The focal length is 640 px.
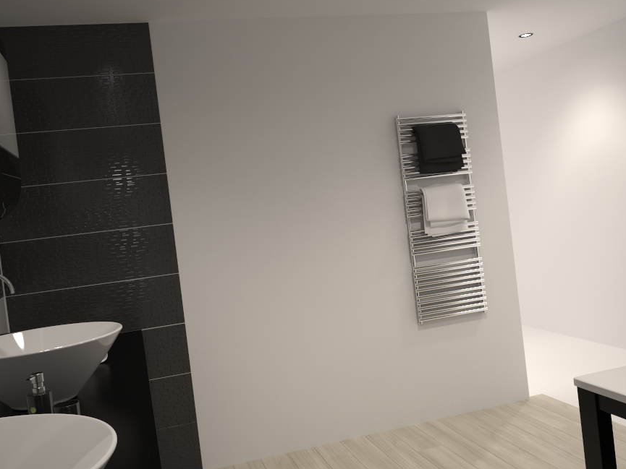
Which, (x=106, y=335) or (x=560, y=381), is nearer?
(x=106, y=335)

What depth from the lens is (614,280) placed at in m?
5.15

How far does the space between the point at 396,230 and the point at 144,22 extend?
6.21ft

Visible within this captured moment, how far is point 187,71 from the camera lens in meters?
3.58

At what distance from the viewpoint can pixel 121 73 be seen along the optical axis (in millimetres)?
3480

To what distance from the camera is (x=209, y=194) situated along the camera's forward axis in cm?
362

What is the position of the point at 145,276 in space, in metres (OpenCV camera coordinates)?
(-0.92, 0.23, 3.52)

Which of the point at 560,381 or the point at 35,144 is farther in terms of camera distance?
the point at 560,381

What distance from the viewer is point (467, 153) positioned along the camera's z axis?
4.04m

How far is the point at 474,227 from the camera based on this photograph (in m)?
4.04

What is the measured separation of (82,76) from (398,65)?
72.8 inches

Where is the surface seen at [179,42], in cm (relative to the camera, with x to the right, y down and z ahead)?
(-75, -107, 357)

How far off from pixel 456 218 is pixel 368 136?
0.73 metres

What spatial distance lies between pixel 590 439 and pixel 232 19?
9.15ft

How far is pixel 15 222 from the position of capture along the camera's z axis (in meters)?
3.34

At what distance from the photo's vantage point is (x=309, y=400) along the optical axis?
3.79 m

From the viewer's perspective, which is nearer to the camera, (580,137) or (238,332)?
(238,332)

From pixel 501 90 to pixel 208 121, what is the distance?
3.70 meters

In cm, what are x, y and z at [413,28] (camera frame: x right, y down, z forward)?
(62, -128, 397)

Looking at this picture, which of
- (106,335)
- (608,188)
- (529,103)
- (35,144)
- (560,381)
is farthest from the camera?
(529,103)

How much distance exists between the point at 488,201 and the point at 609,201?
1563 millimetres

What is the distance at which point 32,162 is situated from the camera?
3357 millimetres

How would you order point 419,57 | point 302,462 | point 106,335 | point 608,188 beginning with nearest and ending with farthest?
point 106,335 < point 302,462 < point 419,57 < point 608,188
